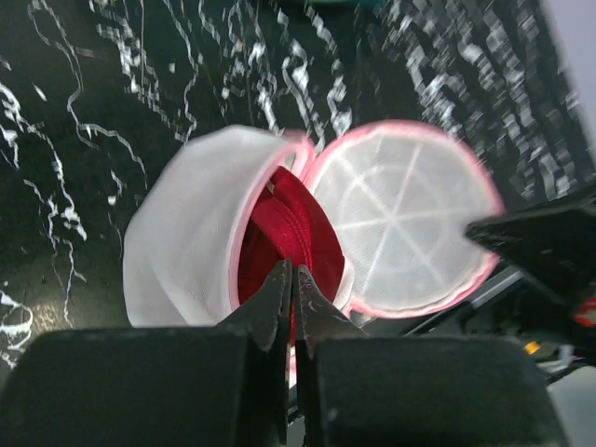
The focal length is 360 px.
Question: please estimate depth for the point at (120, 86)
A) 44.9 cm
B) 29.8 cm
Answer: B)

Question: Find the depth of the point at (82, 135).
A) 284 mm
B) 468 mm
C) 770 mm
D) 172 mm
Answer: A)

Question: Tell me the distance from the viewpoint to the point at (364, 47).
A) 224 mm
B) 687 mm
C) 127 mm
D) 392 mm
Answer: D)

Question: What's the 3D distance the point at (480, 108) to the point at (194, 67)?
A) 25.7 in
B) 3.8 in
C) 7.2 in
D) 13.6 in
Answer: D)

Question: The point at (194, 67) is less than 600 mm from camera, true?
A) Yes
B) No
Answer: A)

